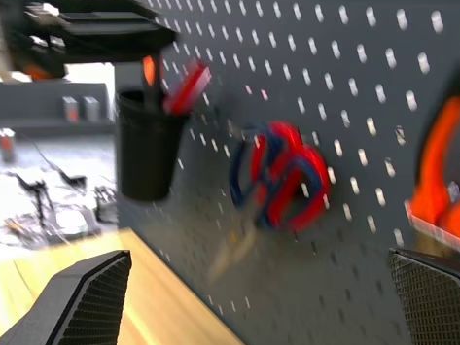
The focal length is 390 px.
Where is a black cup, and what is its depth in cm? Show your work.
Location: (151, 131)
Endpoints: (119, 145), (178, 145)
Apparent size = 178 - 119 = 59 px
Physical size ≈ 6.2 cm
Distance = focal length × physical size / apparent size = 390 × 6.2 / 59 = 41.0 cm
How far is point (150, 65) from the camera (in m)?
0.396
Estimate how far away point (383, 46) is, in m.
0.238
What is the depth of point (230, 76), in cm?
37.4
